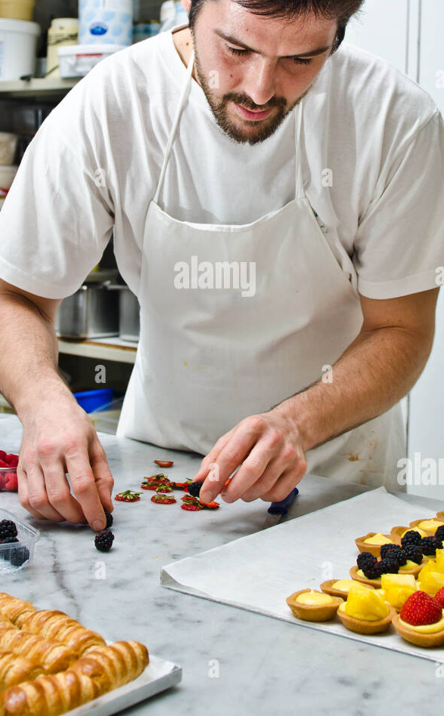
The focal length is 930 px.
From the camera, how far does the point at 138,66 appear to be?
1546 mm

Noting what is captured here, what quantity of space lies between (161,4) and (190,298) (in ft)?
7.00

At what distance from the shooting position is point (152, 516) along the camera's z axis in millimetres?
1263

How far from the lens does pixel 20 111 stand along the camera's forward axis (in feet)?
11.7

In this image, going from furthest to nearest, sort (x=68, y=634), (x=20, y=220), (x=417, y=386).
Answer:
(x=417, y=386)
(x=20, y=220)
(x=68, y=634)

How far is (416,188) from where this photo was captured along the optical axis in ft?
4.95

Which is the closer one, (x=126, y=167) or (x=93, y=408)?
(x=126, y=167)

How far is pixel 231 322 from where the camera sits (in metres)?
1.57

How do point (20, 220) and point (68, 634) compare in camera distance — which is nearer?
point (68, 634)

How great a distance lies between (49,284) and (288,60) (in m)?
0.54

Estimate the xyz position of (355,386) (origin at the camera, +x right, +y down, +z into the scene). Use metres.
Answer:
(0.21, 0.04, 1.44)

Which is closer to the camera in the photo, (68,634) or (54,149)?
(68,634)

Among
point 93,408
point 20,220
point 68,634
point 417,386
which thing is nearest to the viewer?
point 68,634

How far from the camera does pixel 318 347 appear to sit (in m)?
1.62

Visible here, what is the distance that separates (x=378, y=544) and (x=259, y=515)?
22 centimetres

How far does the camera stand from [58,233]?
1.50 meters

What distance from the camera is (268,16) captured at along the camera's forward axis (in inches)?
46.7

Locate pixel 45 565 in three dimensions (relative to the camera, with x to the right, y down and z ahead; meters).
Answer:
(-0.20, 0.24, 1.08)

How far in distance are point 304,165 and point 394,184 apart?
15cm

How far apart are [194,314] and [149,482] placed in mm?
319

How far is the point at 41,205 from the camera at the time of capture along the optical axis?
4.91 ft

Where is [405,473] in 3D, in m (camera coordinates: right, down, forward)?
(0.40, 0.25, 2.02)

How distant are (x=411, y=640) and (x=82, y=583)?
0.36 meters
